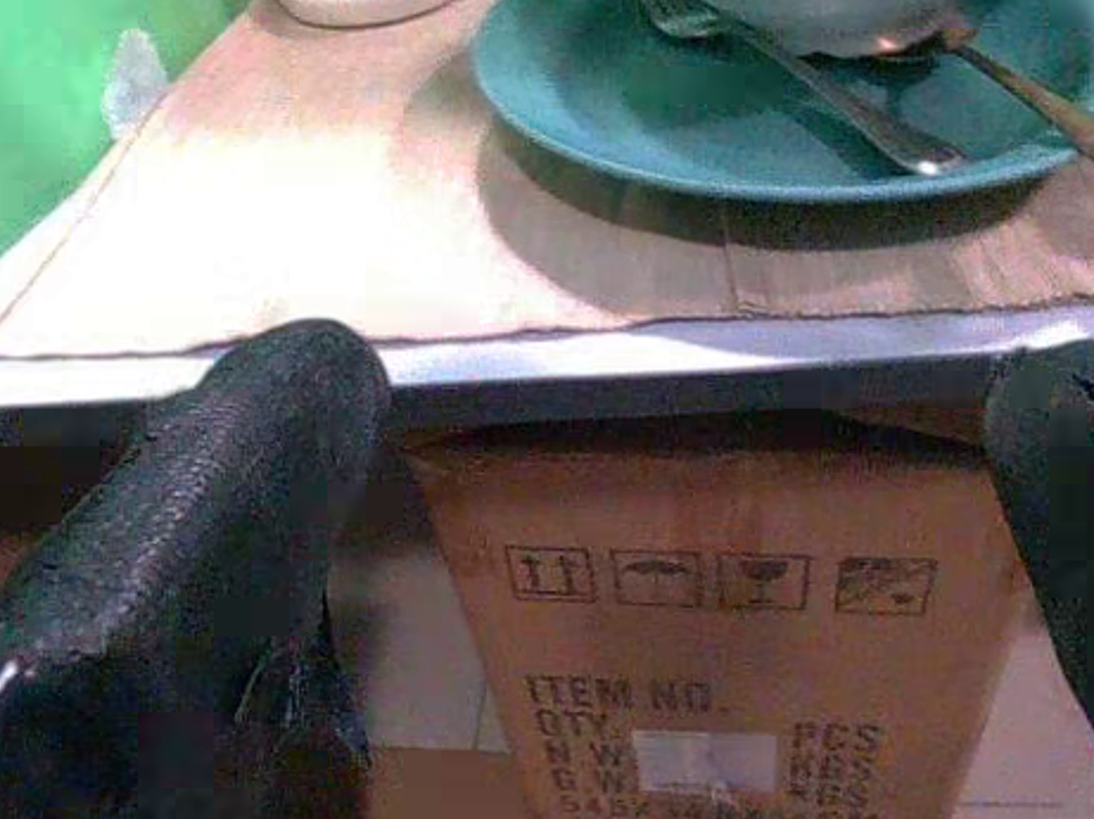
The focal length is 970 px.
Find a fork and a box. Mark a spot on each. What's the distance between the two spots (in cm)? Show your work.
Fork: at (895, 141), depth ≈ 27.8 cm
Box: at (743, 620), depth ≈ 53.1 cm
Difference in the image plane ≈ 22.3 cm
Depth difference = 53.1 − 27.8 = 25.3 cm
Total distance = √(difference in the image plane² + depth difference²) = √(22.3² + 25.3²) = 33.7 cm
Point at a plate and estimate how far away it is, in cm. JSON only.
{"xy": [701, 117], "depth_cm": 32.4}
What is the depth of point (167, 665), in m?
0.06
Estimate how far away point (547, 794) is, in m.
0.72
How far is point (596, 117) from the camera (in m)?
0.33
